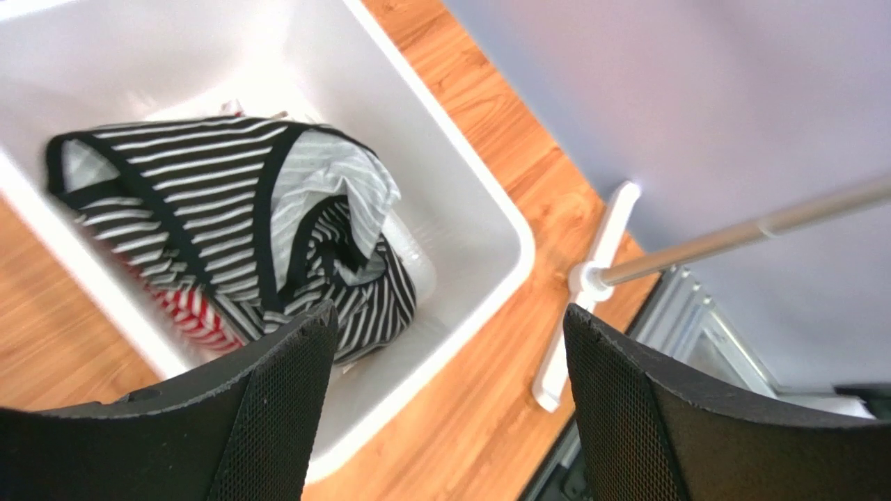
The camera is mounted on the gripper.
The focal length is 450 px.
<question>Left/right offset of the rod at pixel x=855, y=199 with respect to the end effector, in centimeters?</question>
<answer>30.9 cm right</answer>
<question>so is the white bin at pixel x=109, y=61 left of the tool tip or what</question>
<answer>yes</answer>
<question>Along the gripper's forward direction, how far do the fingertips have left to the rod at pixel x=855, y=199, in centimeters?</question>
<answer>about 17.5 cm</answer>
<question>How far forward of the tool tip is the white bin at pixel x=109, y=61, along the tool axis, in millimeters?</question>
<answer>about 249 mm</answer>
